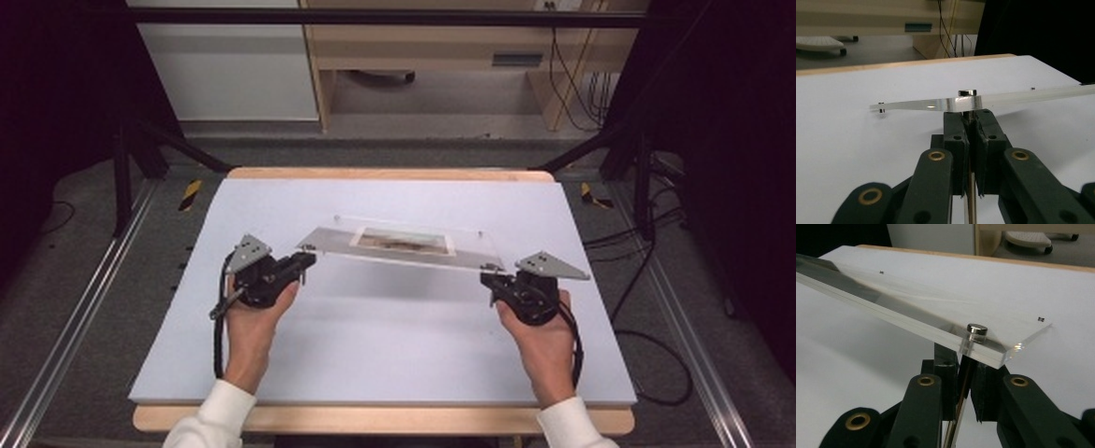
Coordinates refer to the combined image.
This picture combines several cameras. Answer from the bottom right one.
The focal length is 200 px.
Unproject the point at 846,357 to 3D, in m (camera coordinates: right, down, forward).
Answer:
(-0.136, 0.029, 0.274)

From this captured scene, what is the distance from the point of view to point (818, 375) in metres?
0.26

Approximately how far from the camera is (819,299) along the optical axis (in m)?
0.39

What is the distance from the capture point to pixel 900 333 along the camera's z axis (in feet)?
0.97

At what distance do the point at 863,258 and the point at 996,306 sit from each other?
38.3cm

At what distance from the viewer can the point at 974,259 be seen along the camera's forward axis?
0.43m

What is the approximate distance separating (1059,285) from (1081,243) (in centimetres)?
175.3

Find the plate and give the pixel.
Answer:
(885, 298)

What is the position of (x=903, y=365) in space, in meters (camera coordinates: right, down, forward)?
(-0.052, 0.037, 0.253)

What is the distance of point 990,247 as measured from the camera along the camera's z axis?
1.66 m

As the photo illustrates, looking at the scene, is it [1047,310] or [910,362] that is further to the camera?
[1047,310]

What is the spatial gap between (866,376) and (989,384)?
8.17 inches

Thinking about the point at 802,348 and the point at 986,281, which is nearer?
the point at 802,348

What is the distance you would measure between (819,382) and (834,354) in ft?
0.15

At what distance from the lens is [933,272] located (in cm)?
41.2

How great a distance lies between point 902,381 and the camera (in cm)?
23.6

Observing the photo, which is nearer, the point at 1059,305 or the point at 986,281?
the point at 1059,305

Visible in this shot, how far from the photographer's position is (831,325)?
32.9 cm
